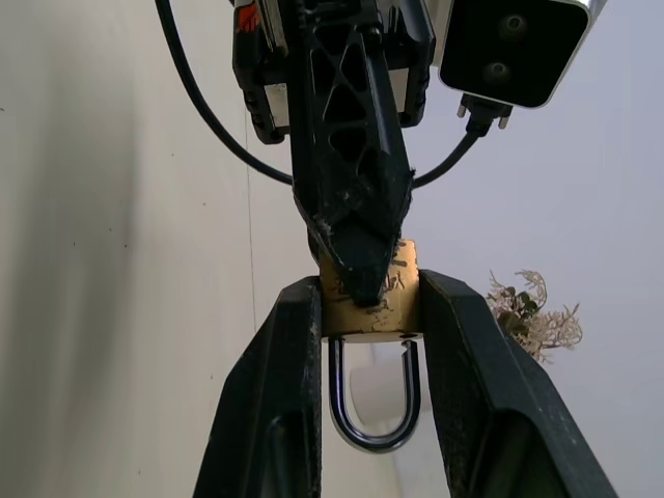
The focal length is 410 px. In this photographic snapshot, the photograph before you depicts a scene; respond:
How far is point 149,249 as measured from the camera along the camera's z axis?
0.809 ft

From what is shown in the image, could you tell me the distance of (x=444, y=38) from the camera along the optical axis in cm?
14.1

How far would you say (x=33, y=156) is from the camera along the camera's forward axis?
183 mm

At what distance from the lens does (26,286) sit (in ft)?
0.53

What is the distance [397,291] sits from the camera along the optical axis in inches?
3.50

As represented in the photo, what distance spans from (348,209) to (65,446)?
0.15 meters

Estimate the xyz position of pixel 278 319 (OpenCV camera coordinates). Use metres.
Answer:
(-0.009, 0.013, 0.076)

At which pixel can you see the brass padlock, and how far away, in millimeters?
[396,313], 87 millimeters

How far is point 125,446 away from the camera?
185 mm

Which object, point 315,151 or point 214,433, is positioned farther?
point 315,151

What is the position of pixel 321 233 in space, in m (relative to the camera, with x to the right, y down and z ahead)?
(-0.001, -0.003, 0.092)

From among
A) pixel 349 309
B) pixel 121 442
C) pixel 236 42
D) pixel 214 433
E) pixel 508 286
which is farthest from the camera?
pixel 508 286

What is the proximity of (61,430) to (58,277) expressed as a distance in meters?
0.06

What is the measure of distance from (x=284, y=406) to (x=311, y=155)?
0.182ft

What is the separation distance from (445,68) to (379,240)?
0.09m

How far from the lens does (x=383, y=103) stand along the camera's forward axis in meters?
0.10

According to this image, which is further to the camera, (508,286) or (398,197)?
(508,286)

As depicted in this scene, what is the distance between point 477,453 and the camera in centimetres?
6.2
